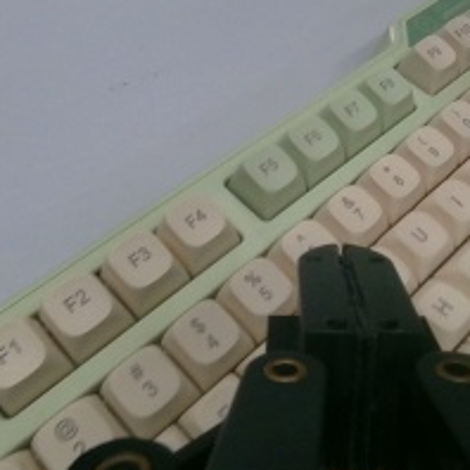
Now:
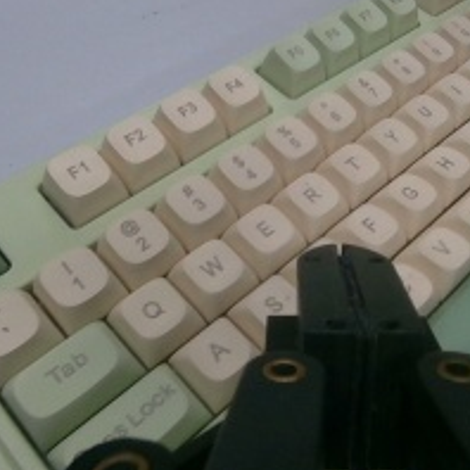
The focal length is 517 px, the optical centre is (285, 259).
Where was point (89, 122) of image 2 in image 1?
[45, 230]
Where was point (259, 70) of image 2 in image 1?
[228, 183]
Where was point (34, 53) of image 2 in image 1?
out of view
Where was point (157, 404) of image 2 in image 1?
out of view
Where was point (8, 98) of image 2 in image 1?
out of view
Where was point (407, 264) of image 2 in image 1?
hidden
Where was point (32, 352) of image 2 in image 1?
out of view
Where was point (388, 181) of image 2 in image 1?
hidden
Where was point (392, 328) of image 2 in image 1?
on the gripper
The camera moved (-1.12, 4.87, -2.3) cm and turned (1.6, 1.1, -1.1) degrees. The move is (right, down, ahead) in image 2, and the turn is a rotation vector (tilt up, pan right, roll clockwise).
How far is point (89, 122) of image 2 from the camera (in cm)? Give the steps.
In image 1: (45, 230)
Lens distortion: small
With the camera's turn undone = (45, 230) rotated by (-1.6, -1.1, 1.1) degrees = (34, 240)
Disparity in y = 240 − 122 = 118 px
Pixels from centre = 240 − 259 = -19 px
Depth = (focal length × move down − pixels from centre × move ahead) / disparity = (517 × 4.87 − (-19) × (-2.3)) / 118 = (2517.79 − 43.7) / 118 = 2474.09 / 118 = 21.0 cm
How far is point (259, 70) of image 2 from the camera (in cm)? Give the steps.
In image 1: (228, 183)
Lens distortion: small
With the camera's turn undone = (228, 183) rotated by (-1.6, -1.1, 1.1) degrees = (219, 196)
Disparity in y = 196 − 70 = 126 px
Pixels from centre = 196 − 259 = -63 px
Depth = (focal length × move down − pixels from centre × move ahead) / disparity = (517 × 4.87 − (-63) × (-2.3)) / 126 = (2517.79 − 144.9) / 126 = 2372.89 / 126 = 18.8 cm
